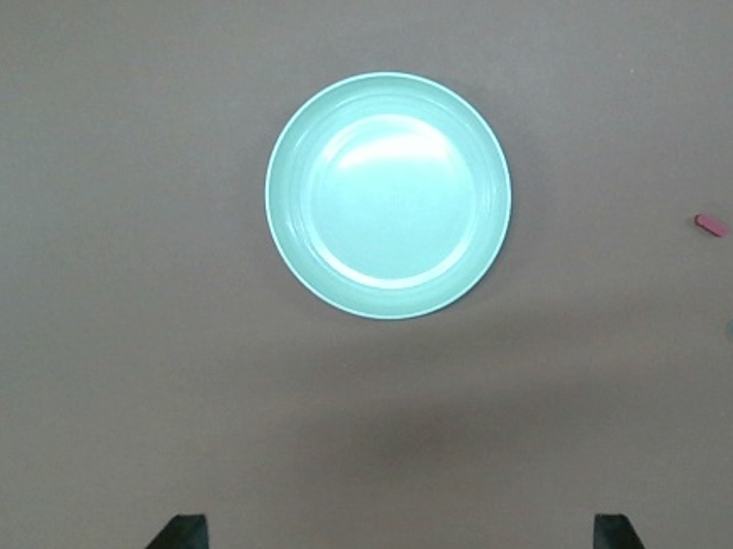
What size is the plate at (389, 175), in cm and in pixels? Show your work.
True size ≈ 19.7 cm
Edges: (388, 73), (388, 318)
Size in the image = 318 − 73 = 245 px
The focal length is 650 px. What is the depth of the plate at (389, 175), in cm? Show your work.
Distance from the camera = focal length × true size / size in the image = 650 × 19.7 / 245 = 52.3 cm
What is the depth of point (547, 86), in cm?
53.8
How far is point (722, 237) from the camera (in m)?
0.556
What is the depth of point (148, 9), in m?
0.525
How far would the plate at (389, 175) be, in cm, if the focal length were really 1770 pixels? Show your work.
Distance from the camera = focal length × true size / size in the image = 1770 × 19.7 / 245 = 142.3 cm
